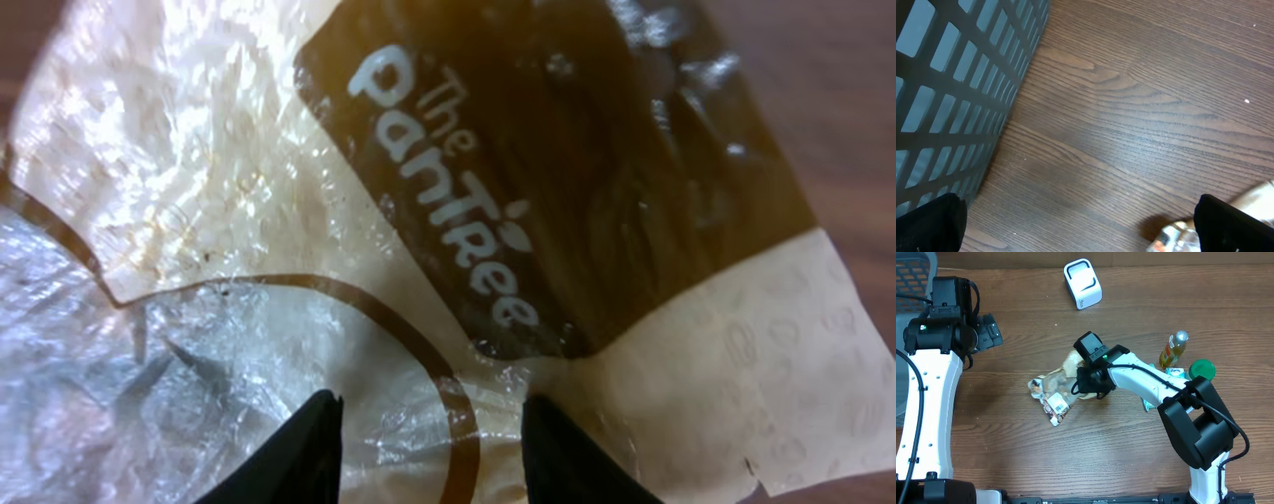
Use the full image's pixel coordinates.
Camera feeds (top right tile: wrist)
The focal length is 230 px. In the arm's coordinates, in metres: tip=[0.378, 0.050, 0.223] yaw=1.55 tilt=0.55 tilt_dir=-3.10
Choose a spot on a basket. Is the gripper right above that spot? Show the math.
Basket: at (930, 104)
Going straight down, the gripper lands at: (1077, 166)
Offset right in the image ≈ -0.083 m
Offset up in the image ≈ 0.048 m
Image right, in the arm's axes = (cos(yaw), sin(yaw)) = (cos(1.55), sin(1.55)) = (0.021, 1.000)
Image up, in the arm's axes = (-sin(yaw), cos(yaw)) = (-1.000, 0.021)
Move = offset right · image right + offset up · image up = -0.083 · (0.021, 1.000) + 0.048 · (-1.000, 0.021) = (-0.050, -0.082) m
New position = tip + move = (0.378, 0.050) + (-0.050, -0.082) = (0.328, -0.032) m
Distance to move = √((-0.050)² + (-0.082)²) = 0.096 m
Lined up (within 0.02 m)? 0.096 ≥ 0.02, so no
